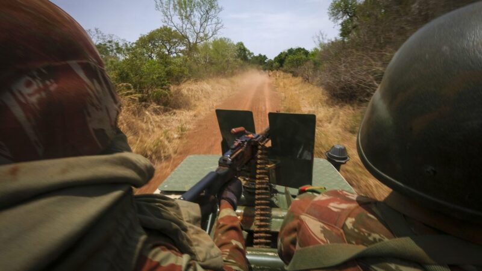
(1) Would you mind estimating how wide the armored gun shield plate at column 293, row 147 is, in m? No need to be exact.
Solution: 0.25
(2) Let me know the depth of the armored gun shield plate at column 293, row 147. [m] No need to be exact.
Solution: 1.57
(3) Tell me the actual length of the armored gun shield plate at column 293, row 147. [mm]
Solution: 420
